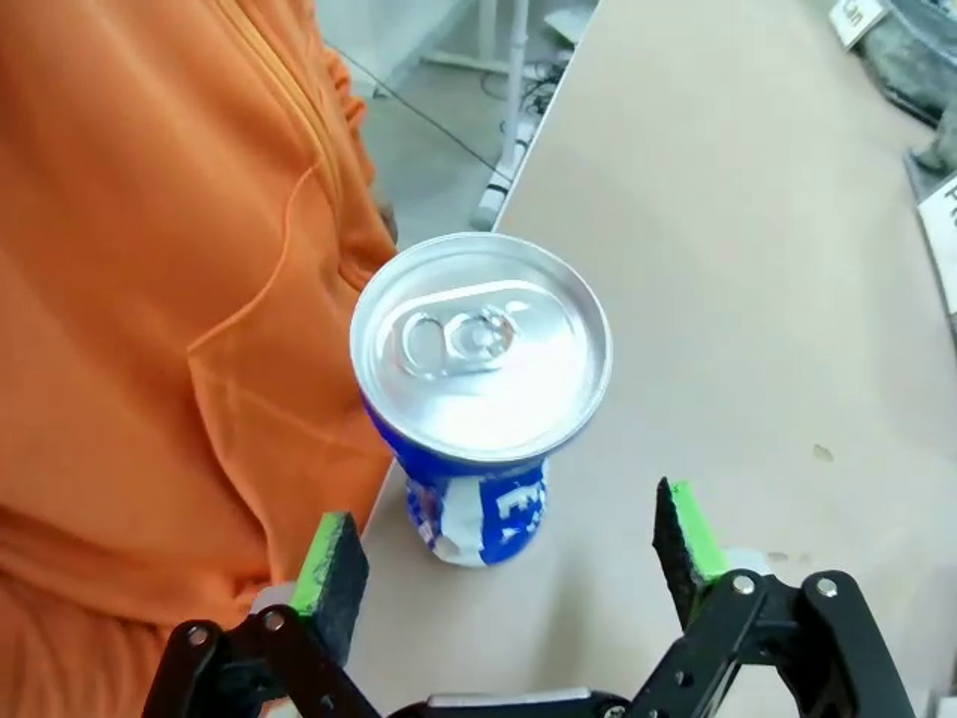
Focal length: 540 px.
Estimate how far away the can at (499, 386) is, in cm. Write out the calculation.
Actual size ≈ 4.9 cm
Endpoints: (381, 434), (611, 342)
Size in pixels = √((611 - 381)² + (434 - 342)²) = 248 px
Distance from the camera = focal length × actual size / size in pixels = 540 × 4.9 / 248 = 10.7 cm
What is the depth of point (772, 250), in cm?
28.4
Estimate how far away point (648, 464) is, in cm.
22.3
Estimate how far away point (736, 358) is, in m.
0.249
